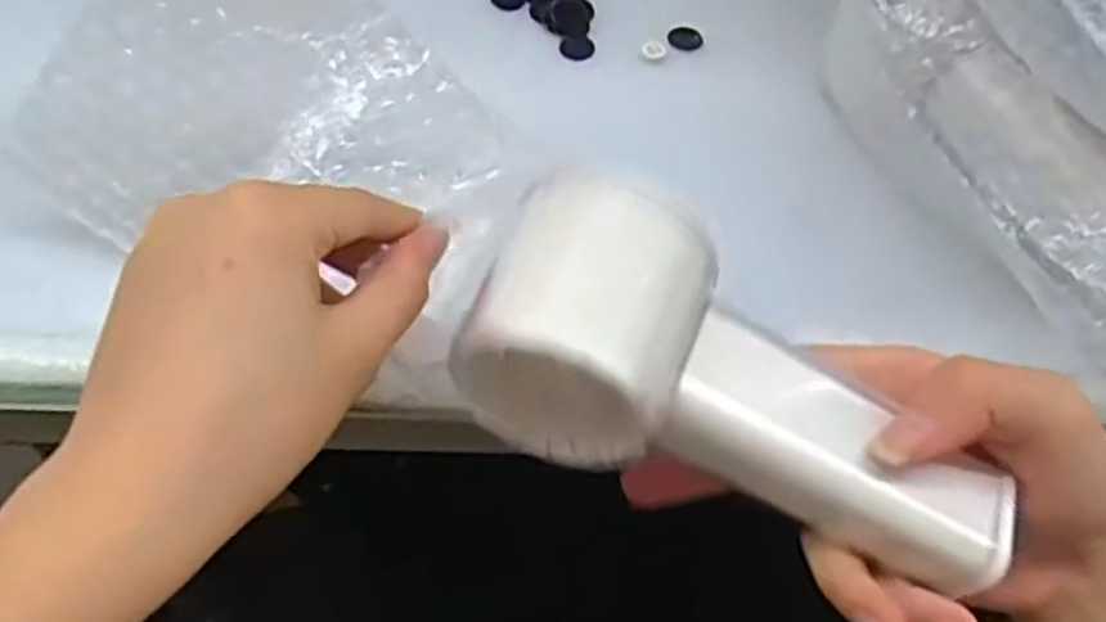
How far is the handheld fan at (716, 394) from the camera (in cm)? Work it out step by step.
Endpoints: (481, 283), (1015, 483)
True size ~ 15.2 cm
Size in pixels = sqrt((1015 - 481)**2 + (483 - 283)**2) = 570 px
Focal length ~ 930 px
Distance = focal length * true size / size in pixels = 930 * 15.2 / 570 = 24.8 cm
